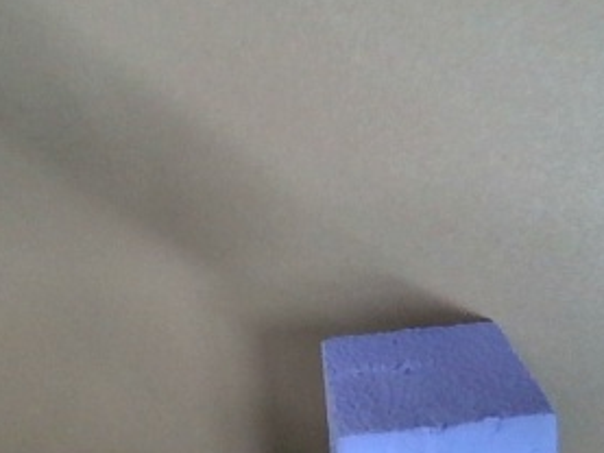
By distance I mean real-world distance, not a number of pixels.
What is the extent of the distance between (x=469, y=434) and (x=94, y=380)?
123 millimetres

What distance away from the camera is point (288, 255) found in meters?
0.26

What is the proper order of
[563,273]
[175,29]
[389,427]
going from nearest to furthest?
1. [389,427]
2. [175,29]
3. [563,273]

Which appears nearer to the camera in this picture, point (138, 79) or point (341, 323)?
point (138, 79)

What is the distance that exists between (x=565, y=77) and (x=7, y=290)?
0.18 metres

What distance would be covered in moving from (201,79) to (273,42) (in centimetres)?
2.3

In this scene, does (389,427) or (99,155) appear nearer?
(389,427)

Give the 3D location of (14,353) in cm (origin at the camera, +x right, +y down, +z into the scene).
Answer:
(-9.2, 4.1, 26.9)

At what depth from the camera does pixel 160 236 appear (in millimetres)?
259

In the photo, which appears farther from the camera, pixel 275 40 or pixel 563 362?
pixel 563 362

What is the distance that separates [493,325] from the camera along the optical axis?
268 millimetres

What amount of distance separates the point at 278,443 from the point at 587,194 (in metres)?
0.13

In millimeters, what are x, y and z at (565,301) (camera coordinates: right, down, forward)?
(85, 24, 272)

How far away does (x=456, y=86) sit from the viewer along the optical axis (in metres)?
0.25

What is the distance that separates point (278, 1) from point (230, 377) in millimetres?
119

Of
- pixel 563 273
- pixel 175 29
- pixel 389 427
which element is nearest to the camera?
pixel 389 427

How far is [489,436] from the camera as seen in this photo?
21.8 centimetres

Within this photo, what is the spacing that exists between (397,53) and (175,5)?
0.214 ft

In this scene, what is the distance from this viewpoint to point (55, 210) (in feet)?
0.84

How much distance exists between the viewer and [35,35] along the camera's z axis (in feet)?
0.79

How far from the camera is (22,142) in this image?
0.25 metres

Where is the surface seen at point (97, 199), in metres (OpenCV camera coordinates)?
(-0.062, -0.008, 0.255)

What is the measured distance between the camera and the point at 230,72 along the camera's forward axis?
0.807 feet
